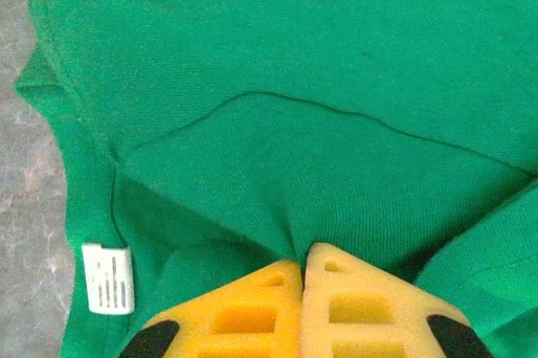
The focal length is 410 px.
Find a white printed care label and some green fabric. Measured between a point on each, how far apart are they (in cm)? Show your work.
White printed care label: at (109, 276), depth ≈ 17.0 cm
Green fabric: at (444, 135), depth ≈ 16.1 cm
Offset in the image plane ≈ 14.8 cm
Depth offset = 17.0 − 16.1 = 0.9 cm
Total distance = √(offset in the image plane² + depth offset²) = √(14.8² + 0.9²) = 14.8 cm
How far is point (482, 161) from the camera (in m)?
0.157
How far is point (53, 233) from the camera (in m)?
0.184
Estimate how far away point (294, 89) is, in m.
0.164
